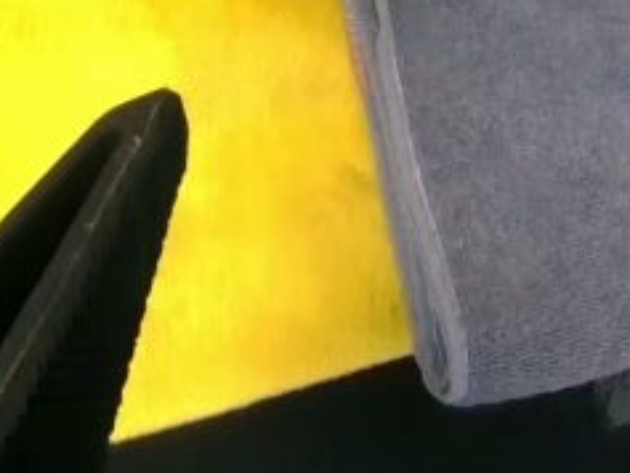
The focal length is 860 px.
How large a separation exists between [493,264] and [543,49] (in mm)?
70

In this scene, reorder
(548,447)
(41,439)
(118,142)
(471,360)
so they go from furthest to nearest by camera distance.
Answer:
(548,447), (471,360), (118,142), (41,439)

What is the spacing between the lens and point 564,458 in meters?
0.28

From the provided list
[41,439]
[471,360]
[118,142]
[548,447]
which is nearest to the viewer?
[41,439]

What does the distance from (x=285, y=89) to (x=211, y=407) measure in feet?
0.33

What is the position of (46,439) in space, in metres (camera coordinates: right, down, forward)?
(-0.026, 0.020, 0.088)

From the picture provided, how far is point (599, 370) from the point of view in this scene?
0.27 meters

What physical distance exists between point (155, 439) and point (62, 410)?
18.4cm

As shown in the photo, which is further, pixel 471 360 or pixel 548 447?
pixel 548 447

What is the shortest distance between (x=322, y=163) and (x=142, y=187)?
155 mm

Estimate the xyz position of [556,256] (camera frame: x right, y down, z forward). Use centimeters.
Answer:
(7.7, 0.6, 26.6)

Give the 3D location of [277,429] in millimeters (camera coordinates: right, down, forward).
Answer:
(-11, 60, 272)

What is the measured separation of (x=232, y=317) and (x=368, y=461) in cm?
6.4

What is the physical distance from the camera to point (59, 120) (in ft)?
0.85

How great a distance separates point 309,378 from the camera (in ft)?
0.88

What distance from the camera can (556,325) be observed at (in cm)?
26.5

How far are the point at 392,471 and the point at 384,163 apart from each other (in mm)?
99

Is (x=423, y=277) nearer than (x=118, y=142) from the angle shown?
No

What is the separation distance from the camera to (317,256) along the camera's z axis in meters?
0.27

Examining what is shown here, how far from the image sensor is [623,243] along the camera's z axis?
0.27 metres

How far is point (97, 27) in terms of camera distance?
258mm

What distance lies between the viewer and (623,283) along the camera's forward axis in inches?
10.65

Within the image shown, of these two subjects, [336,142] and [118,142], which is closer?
[118,142]
